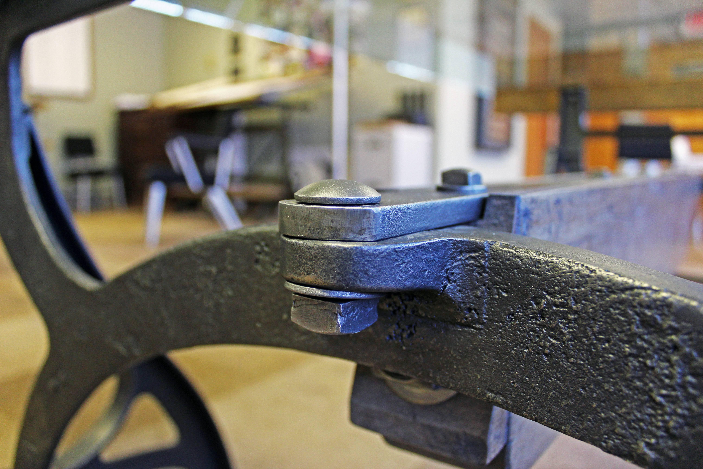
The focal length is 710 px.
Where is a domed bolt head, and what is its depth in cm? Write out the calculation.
Pixel: (337, 193)
Opposite edges: (295, 193), (380, 195)
Span in pixels = sqrt((380 - 295)^2 + (195 - 193)^2) = 85 px
Real span: about 2.5 cm
Depth = focal length * real span / span in pixels = 710 * 2.5 / 85 = 20.9 cm
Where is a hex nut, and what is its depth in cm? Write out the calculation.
Pixel: (333, 314)
Opposite edges: (290, 313), (377, 316)
Span in pixels = sqrt((377 - 290)^2 + (316 - 313)^2) = 87 px
Real span: about 2.7 cm
Depth = focal length * real span / span in pixels = 710 * 2.7 / 87 = 22.0 cm
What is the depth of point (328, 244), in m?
0.205
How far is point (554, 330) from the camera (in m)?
0.207
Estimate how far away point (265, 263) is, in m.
0.260
